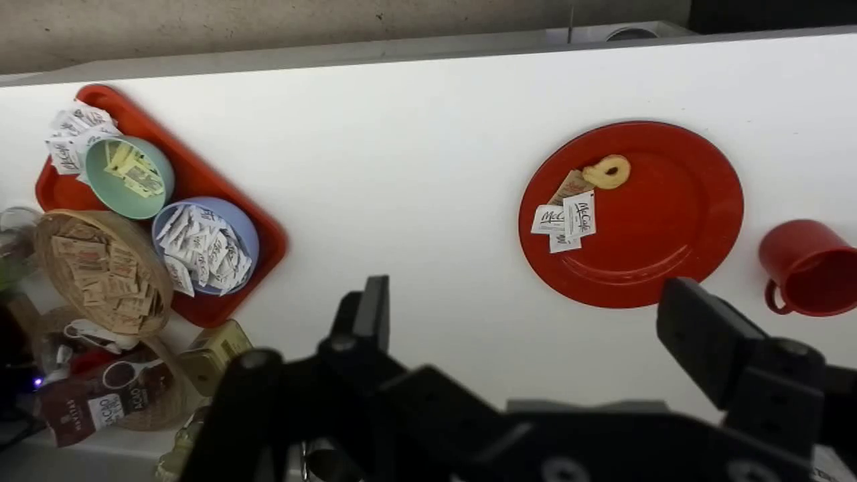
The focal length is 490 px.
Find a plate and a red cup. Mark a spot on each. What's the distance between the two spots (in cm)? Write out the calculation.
Plate: pixel (675, 213), depth: about 62.2 cm
Red cup: pixel (793, 241), depth: about 57.1 cm
Difference in the image plane: about 11.6 cm
Depth difference = 62.2 - 57.1 = 5.1 cm
Total distance = sqrt(difference in the image plane^2 + depth difference^2) = sqrt(11.6^2 + 5.1^2) = 12.7 cm
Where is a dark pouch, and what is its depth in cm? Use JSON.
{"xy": [69, 394], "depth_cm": 87.8}
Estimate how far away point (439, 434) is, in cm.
8.2
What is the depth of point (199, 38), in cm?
157.8
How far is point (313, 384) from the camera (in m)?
0.11
